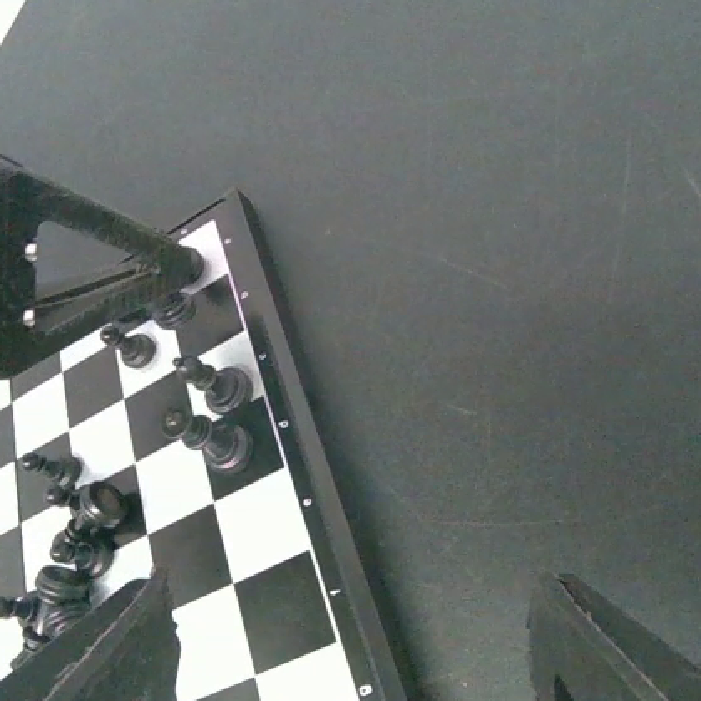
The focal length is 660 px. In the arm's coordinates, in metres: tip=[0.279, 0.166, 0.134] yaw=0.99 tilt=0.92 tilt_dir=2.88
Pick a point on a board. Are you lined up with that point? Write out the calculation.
Board: at (290, 691)
Going straight down, the gripper lands at: (508, 639)
Gap right in the image: about -0.068 m
Gap up in the image: about -0.016 m
Image right, in the arm's axes = (cos(yaw), sin(yaw)) = (cos(0.99), sin(0.99)) = (0.549, 0.836)
Image up, in the arm's axes = (-sin(yaw), cos(yaw)) = (-0.836, 0.549)
Move = gap right * image right + gap up * image up = -0.068 * (0.549, 0.836) + (-0.016) * (-0.836, 0.549) = (-0.024, -0.066) m
New position = tip + move = (0.279, 0.166) + (-0.024, -0.066) = (0.255, 0.100) m
Length of the move = sqrt((-0.024)^2 + (-0.066)^2) = 0.070 m
Lined up (within 0.02 m)? 0.070 >= 0.02, so no
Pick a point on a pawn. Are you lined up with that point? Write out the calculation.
Pawn: at (136, 348)
Going straight down, the gripper lands at: (508, 639)
Gap right in the image: about -0.140 m
Gap up in the image: about 0.116 m
Image right, in the arm's axes = (cos(yaw), sin(yaw)) = (cos(0.99), sin(0.99)) = (0.549, 0.836)
Image up, in the arm's axes = (-sin(yaw), cos(yaw)) = (-0.836, 0.549)
Move = gap right * image right + gap up * image up = -0.140 * (0.549, 0.836) + 0.116 * (-0.836, 0.549) = (-0.174, -0.053) m
New position = tip + move = (0.279, 0.166) + (-0.174, -0.053) = (0.105, 0.113) m
Length of the move = sqrt((-0.174)^2 + (-0.053)^2) = 0.182 m
Lined up (within 0.02 m)? 0.182 >= 0.02, so no
